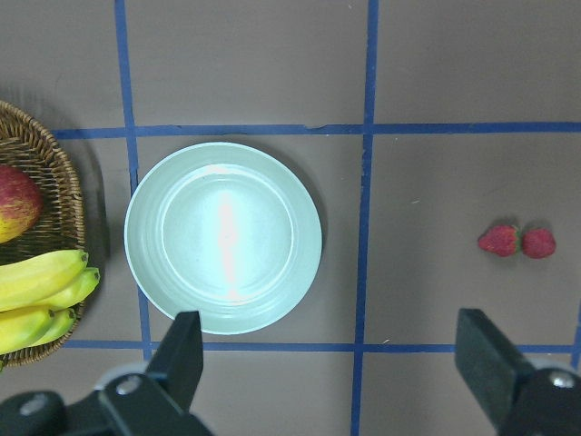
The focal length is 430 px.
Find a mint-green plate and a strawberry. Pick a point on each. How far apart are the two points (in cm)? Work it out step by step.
Mint-green plate: at (222, 226), depth ≈ 44.3 cm
Strawberry: at (501, 240), depth ≈ 41.6 cm
Gap in the image plane ≈ 27.8 cm
Depth gap = 44.3 − 41.6 = 2.7 cm
Straight-line distance = √(gap in the image plane² + depth gap²) = √(27.8² + 2.7²) = 27.9 cm
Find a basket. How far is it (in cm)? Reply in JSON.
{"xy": [29, 147], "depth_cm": 43.1}
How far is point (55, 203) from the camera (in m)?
0.445
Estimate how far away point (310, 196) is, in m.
0.414
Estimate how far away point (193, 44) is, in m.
0.410
